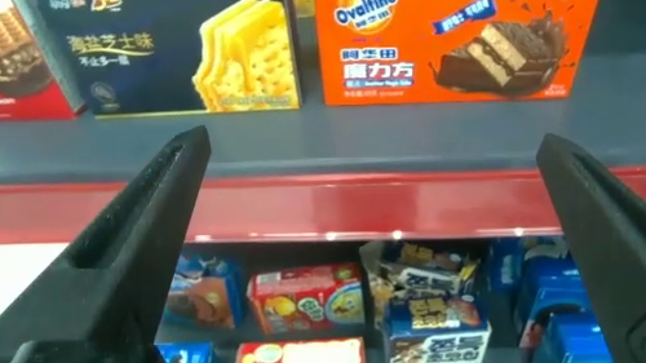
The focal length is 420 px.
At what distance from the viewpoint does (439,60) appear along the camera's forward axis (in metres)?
0.283

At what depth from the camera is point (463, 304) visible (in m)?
0.468

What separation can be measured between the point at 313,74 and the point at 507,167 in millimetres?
175

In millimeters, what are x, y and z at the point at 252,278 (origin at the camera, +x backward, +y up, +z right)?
(-606, -136, -98)

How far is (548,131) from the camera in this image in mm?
271

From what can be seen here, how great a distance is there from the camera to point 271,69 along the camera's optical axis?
0.294 meters

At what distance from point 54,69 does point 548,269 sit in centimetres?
56.4

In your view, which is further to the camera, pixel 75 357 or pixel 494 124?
pixel 494 124

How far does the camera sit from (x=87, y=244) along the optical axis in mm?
85

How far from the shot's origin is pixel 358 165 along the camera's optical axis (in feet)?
0.858

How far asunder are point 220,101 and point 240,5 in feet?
0.247

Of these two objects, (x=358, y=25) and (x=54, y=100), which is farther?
(x=54, y=100)

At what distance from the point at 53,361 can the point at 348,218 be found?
20.5 cm

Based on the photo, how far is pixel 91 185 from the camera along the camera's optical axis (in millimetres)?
283

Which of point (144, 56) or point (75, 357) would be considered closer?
point (75, 357)

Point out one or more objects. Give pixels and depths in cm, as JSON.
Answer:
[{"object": "black box", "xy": [166, 36], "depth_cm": 28.3}, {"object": "orange box", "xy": [463, 16], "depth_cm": 26.2}]

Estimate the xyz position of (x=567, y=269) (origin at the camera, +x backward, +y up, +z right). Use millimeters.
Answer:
(-521, -110, 308)

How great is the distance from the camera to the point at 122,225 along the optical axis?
0.093 metres
